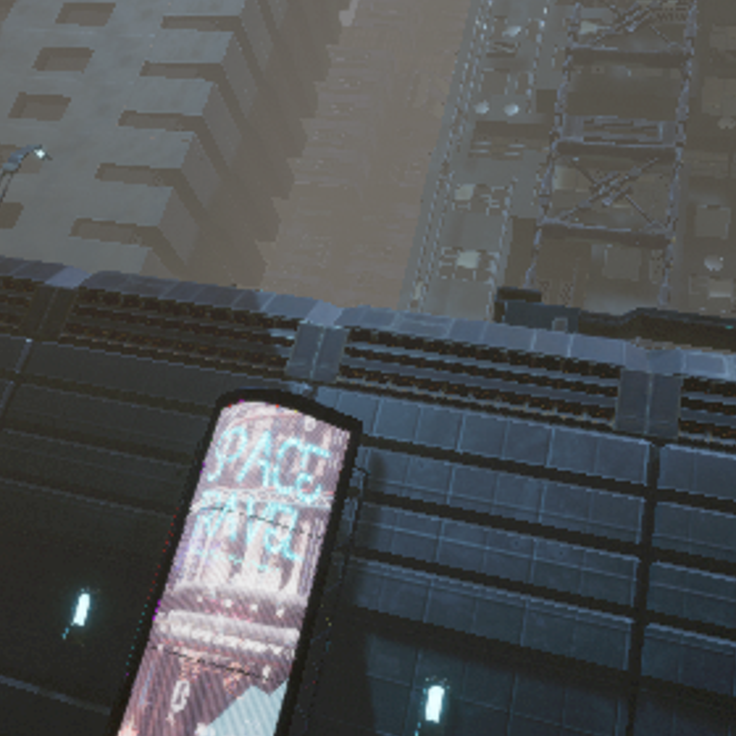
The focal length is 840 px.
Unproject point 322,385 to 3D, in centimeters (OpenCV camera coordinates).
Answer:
(-88, 26, 1587)

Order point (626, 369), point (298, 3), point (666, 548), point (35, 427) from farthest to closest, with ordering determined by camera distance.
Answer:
point (298, 3) → point (35, 427) → point (626, 369) → point (666, 548)

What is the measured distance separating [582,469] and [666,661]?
3035mm

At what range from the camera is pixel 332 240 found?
70.9 m

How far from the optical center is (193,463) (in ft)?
49.7

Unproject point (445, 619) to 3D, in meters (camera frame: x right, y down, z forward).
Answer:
(1.19, 3.86, 13.51)

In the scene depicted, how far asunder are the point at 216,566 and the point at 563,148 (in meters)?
21.9

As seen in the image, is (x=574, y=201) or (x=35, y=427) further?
(x=574, y=201)

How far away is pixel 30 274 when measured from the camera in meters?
18.2

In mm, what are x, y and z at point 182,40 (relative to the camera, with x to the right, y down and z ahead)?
(-8951, -15892, 39246)

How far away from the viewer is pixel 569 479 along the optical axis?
46.6 ft

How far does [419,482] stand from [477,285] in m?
18.3

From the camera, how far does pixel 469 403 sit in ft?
49.9

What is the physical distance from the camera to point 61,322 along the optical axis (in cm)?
1731

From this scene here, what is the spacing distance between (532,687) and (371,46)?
72.2 metres

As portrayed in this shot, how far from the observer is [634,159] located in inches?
1186

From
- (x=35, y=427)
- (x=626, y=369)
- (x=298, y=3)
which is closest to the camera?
(x=626, y=369)

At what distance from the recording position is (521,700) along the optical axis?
43.0 ft

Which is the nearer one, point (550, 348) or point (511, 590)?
point (511, 590)

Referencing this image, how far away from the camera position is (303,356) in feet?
52.7

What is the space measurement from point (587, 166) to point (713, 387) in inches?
726

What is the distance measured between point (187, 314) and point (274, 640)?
6.66 meters

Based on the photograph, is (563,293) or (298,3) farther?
(298,3)
